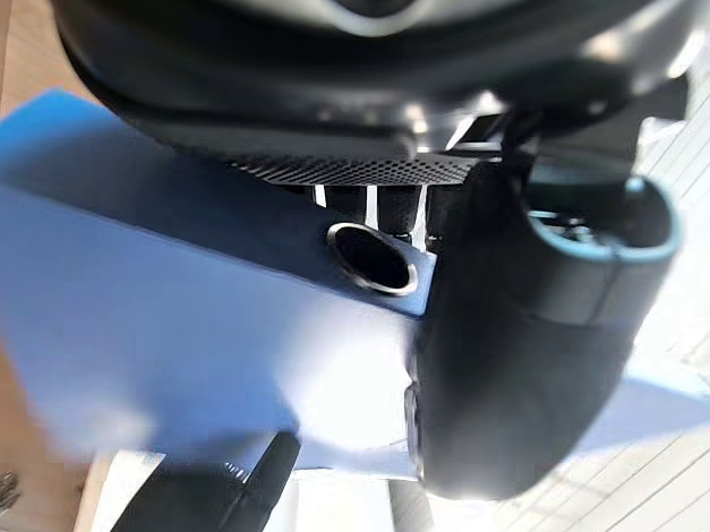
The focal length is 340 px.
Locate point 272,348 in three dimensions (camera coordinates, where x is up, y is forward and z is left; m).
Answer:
(-0.022, 0.092, 0.022)

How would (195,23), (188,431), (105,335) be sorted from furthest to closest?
(188,431) → (105,335) → (195,23)

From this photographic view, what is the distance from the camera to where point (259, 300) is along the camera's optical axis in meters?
0.081

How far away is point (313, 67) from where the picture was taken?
4.4cm

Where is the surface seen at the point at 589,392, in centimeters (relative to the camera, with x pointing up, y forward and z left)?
(-1.8, 4.7, -3.4)

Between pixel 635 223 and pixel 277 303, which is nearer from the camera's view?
pixel 635 223

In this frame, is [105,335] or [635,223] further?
[105,335]

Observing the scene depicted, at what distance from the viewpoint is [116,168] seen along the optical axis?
71 mm

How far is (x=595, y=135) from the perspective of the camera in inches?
1.78

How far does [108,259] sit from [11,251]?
0.055ft

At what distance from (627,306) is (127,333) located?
0.336 feet

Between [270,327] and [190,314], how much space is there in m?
0.019

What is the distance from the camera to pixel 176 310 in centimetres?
8.3

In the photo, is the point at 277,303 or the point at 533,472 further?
the point at 277,303

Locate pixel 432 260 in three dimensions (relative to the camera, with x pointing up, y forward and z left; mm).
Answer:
(1, 89, -20)

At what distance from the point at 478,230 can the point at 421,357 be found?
3.0cm

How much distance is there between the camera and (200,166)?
81 millimetres

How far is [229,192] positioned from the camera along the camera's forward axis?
8.2 cm

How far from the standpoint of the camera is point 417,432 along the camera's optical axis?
0.229 feet

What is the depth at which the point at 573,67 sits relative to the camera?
4.2 centimetres

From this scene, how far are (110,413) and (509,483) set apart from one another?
0.373 feet

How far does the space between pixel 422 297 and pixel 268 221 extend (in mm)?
41

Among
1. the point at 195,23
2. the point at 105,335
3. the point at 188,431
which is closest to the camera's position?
the point at 195,23
